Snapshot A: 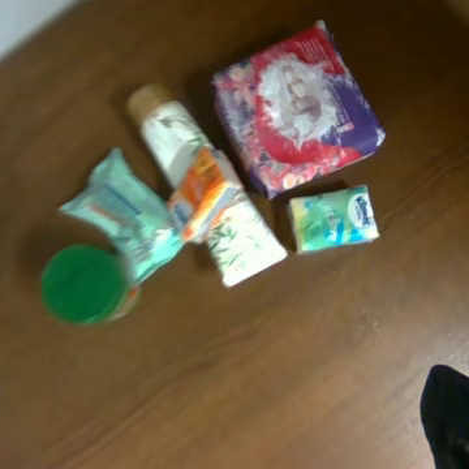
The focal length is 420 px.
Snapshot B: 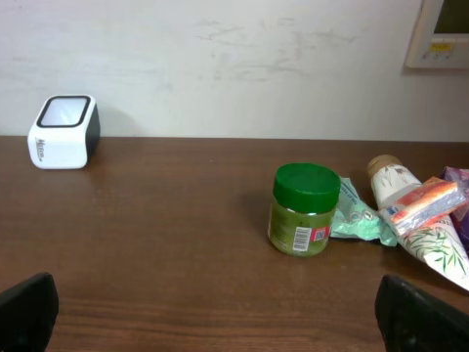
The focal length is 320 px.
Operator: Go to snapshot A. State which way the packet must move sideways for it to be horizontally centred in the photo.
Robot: Right.
